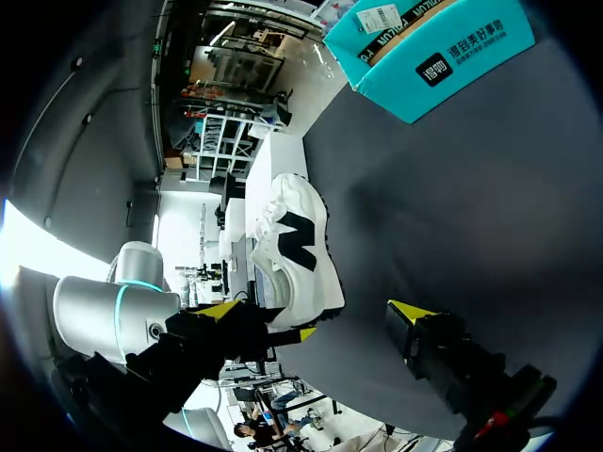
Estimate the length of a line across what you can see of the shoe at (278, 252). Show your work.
True span ≈ 12.8 cm
Endpoints: (251, 258), (325, 243)
Span in the image = √((325 - 251)² + (258 - 243)²) = 76 px
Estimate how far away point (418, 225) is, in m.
0.324
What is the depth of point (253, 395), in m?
1.660
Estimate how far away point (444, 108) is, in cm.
25.5
